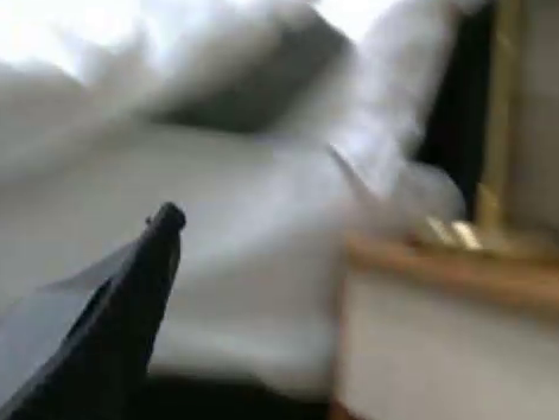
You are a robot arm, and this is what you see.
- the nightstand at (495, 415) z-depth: 54 centimetres
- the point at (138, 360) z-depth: 11 centimetres
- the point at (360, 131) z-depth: 83 centimetres
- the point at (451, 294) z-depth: 59 centimetres
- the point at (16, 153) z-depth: 58 centimetres
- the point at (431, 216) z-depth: 86 centimetres
